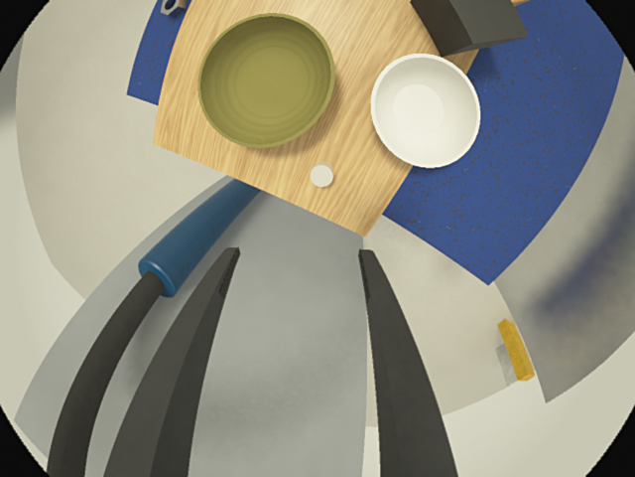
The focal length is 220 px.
Question: What is the distance between the cap at (321, 174) and the bowl at (266, 79), measured point to point? (in inches) Answer in JSON.
Answer: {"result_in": 3.9}

Question: Camera-to-bowl at (266, 79) range? (in inches) Answer in JSON.
Answer: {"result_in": 6.1}

Question: Estimate the camera's range to pixel (501, 303). (in inches) Answer in JSON.
Answer: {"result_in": 44.3}

Question: Compute the depth of the cap at (321, 174) in camera coordinates. (in inches) Answer in JSON.
Answer: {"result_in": 7.4}

Question: Does the gap between the lens and pixel (85, 193) exceed 17in? Answer in JSON.
Answer: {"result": true}

Question: What's nearer the camera in this picture, pixel (563, 270) or pixel (340, 278)? Answer in JSON.
Answer: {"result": "pixel (563, 270)"}

Question: Tell me whether pixel (304, 192) is closer to the camera than pixel (457, 136). Answer in JSON.
Answer: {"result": false}

